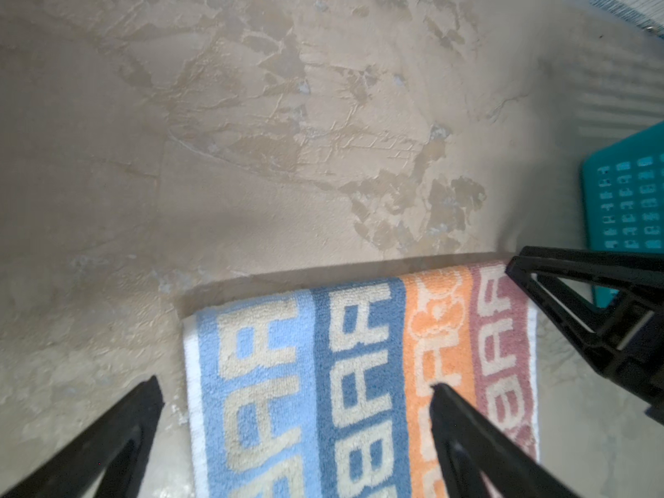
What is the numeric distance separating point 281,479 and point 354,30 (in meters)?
0.264

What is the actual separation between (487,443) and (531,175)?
26.0cm

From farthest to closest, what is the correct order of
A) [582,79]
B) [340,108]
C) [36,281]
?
[582,79] > [340,108] > [36,281]

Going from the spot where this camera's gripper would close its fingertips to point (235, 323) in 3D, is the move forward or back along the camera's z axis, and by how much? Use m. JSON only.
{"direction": "forward", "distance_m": 0.042}

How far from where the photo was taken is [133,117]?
0.405 ft

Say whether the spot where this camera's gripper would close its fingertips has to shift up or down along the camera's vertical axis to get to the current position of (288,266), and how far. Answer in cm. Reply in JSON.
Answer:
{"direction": "up", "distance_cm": 3.9}

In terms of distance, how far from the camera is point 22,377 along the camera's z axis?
0.102 m

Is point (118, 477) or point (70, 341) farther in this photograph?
point (70, 341)

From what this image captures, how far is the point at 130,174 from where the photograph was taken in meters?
0.123

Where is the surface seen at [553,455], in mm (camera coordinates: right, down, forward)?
(190, 169, 279)

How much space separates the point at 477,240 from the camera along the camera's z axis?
0.240 metres

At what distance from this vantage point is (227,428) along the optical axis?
0.466 ft

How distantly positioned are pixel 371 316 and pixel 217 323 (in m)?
0.092

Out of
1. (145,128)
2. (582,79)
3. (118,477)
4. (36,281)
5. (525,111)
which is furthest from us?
(582,79)

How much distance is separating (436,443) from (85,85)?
0.203 metres

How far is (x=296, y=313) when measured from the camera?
0.508ft

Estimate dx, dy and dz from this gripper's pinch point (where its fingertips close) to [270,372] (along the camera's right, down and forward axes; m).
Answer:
(-0.021, 0.015, 0.057)

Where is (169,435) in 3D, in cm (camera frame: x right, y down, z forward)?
(-8.1, 8.7, 13.1)

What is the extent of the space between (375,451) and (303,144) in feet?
0.606

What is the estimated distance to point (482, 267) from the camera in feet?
0.756

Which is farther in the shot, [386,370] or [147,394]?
[386,370]

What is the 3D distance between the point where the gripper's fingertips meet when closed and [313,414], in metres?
0.080

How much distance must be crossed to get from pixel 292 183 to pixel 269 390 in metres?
0.110

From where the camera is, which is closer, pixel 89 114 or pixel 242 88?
pixel 89 114

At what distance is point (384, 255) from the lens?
0.645 ft

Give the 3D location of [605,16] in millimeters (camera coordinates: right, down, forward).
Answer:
(301, -242, 349)

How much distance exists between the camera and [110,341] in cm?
11.8
